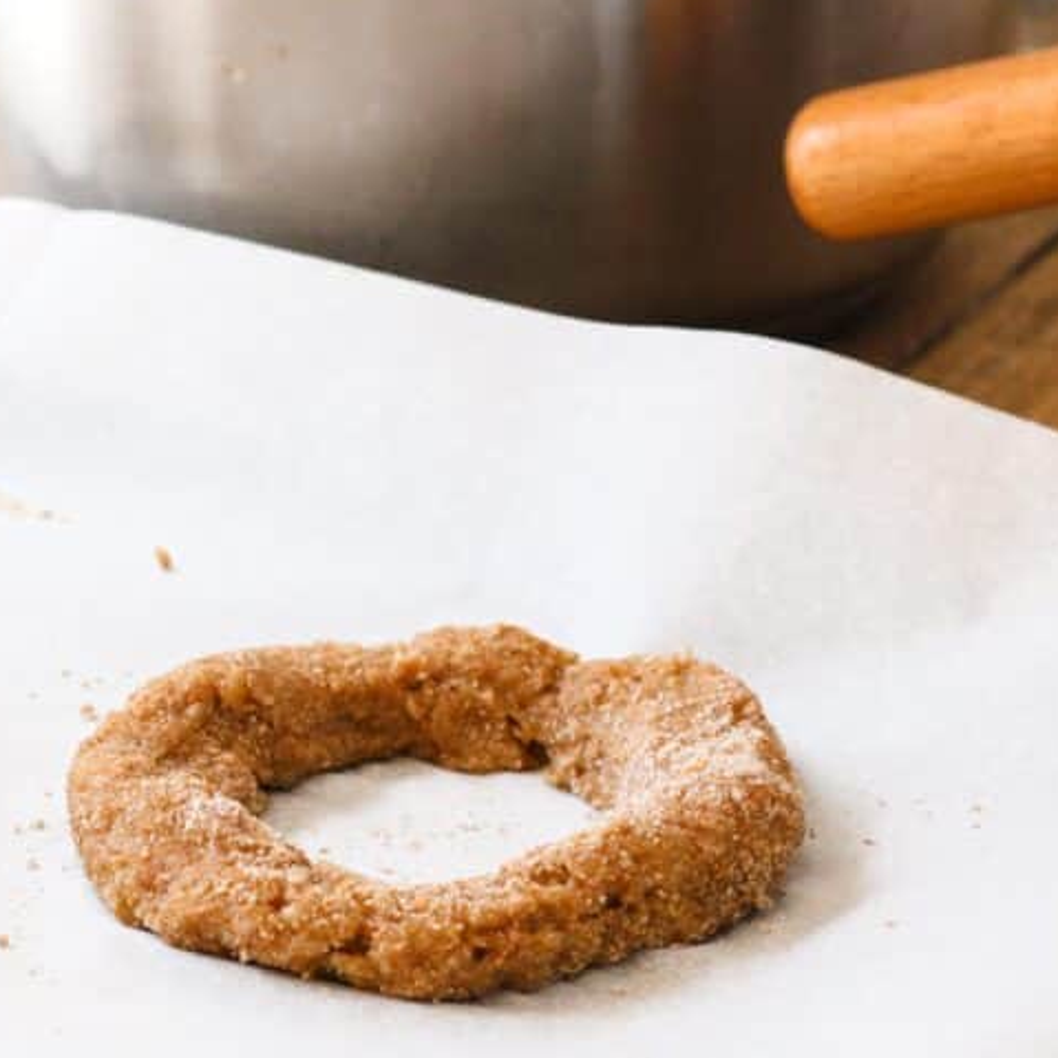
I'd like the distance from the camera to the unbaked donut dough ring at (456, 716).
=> 57.0 centimetres
